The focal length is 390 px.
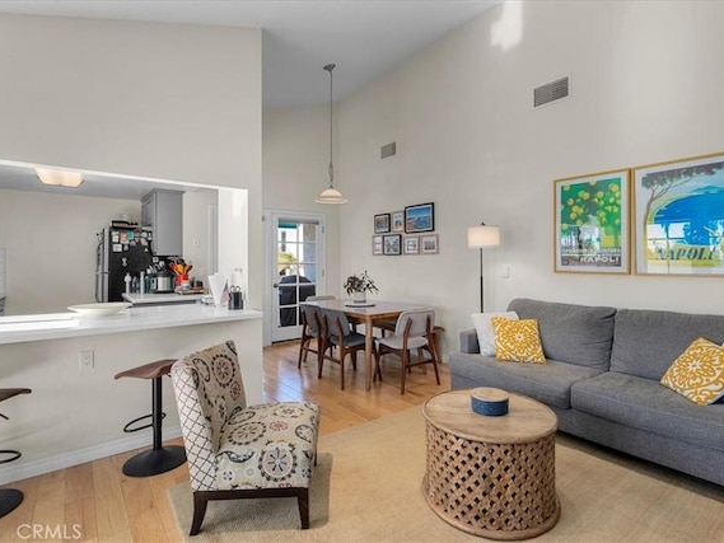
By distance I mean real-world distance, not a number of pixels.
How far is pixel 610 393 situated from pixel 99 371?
3240 millimetres

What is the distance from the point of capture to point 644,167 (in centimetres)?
303

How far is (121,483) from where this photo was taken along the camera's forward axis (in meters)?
2.28

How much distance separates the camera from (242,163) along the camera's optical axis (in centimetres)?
321

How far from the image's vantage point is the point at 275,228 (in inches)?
239

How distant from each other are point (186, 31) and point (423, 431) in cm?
346

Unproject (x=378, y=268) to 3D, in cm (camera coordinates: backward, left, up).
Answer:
(-578, -25, 4)

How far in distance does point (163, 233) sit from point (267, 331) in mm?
2013

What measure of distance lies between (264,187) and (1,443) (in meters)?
4.30

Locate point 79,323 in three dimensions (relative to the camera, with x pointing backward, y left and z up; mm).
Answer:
(-2504, 1757, -325)

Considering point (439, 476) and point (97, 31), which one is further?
point (97, 31)

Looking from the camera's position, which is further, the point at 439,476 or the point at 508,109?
the point at 508,109

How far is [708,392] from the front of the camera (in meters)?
2.10

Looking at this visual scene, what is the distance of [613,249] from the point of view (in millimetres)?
3225

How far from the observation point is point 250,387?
3236mm

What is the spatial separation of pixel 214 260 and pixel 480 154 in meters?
3.67

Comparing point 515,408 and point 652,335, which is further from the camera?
point 652,335

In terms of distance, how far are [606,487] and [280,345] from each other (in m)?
4.68

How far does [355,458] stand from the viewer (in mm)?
2524

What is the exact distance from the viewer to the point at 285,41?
4.07m

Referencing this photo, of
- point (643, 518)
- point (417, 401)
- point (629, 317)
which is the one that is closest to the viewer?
point (643, 518)

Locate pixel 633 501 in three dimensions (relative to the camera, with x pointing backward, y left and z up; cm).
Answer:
(-200, -140, -119)

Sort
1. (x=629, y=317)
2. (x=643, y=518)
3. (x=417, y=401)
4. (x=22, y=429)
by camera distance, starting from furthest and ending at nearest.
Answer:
(x=417, y=401) → (x=629, y=317) → (x=22, y=429) → (x=643, y=518)
